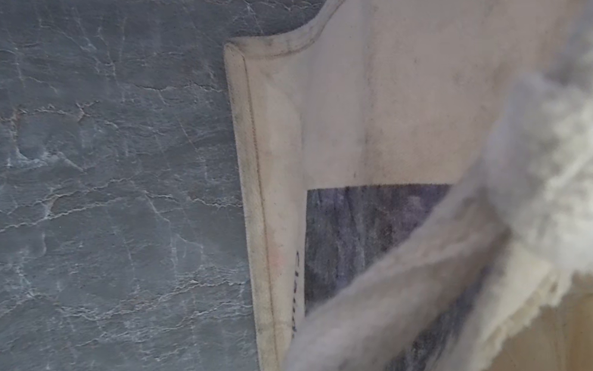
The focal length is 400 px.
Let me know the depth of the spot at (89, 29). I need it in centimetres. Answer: about 29.6 cm
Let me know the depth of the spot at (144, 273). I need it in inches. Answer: about 11.4 in
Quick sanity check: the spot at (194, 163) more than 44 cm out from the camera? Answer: no
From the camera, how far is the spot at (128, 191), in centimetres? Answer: about 29.1 cm
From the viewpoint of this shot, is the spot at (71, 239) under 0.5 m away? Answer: yes
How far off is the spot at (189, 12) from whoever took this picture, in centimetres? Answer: about 30.1 cm
